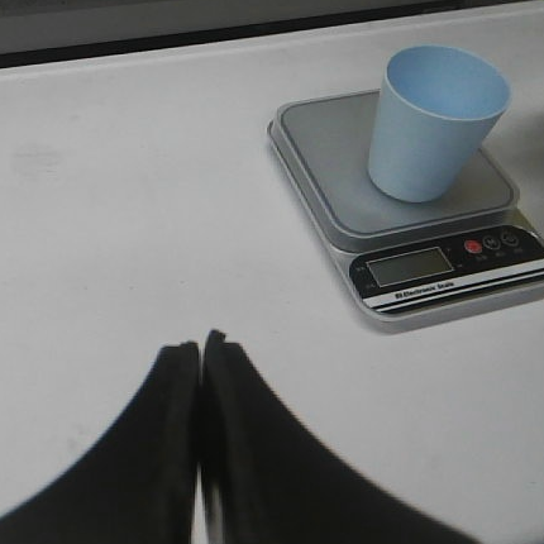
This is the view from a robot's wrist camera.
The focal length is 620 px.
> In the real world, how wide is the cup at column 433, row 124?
7.0 centimeters.
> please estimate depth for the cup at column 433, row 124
36.6 centimeters.
